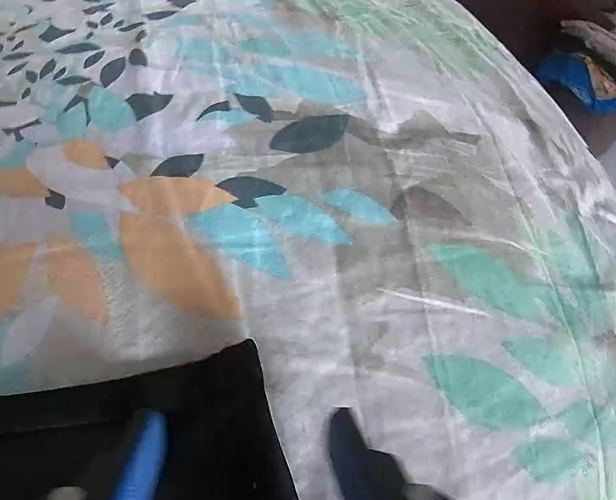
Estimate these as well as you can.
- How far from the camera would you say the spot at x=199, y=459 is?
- It's roughly 4.5in from the lens.
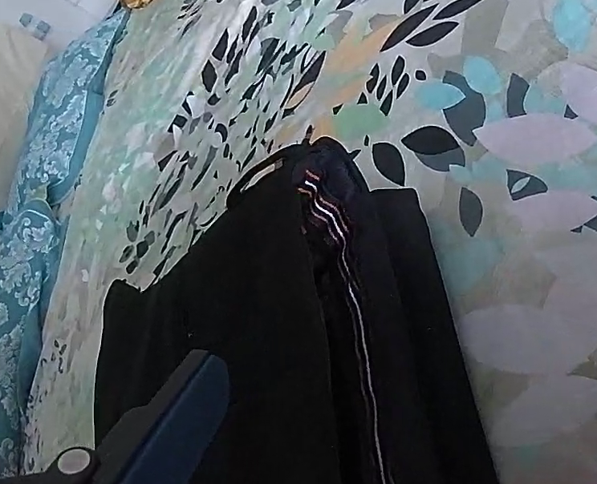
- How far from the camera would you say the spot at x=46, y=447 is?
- It's roughly 25.9in from the lens.
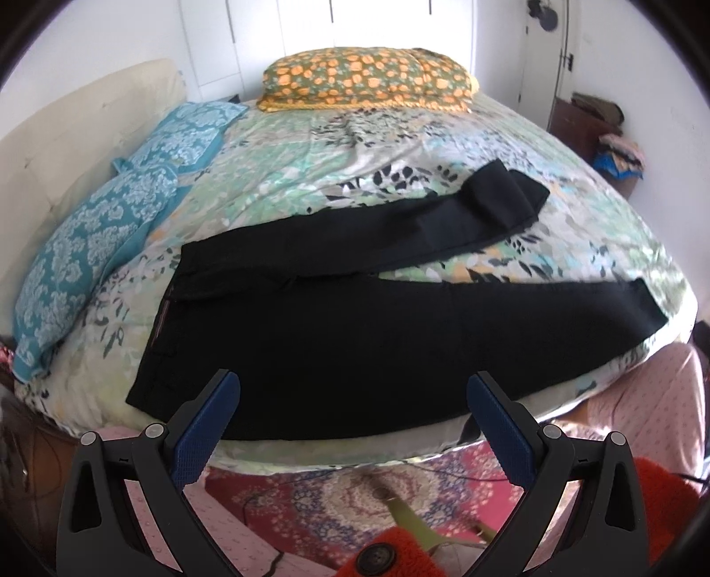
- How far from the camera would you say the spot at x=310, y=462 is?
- It's roughly 10.6in from the lens.
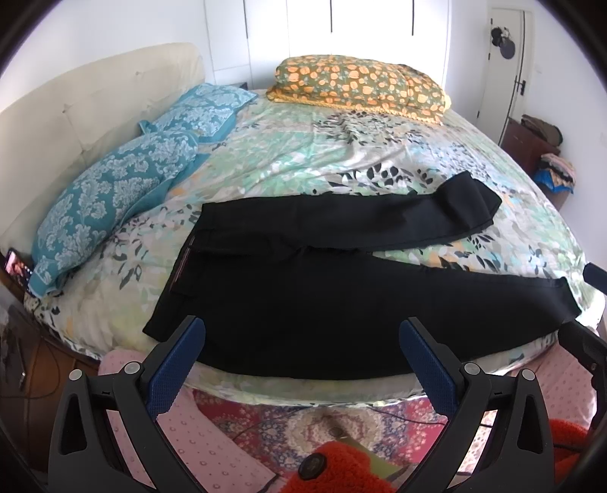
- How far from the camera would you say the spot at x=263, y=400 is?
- It's roughly 11.4in from the lens.
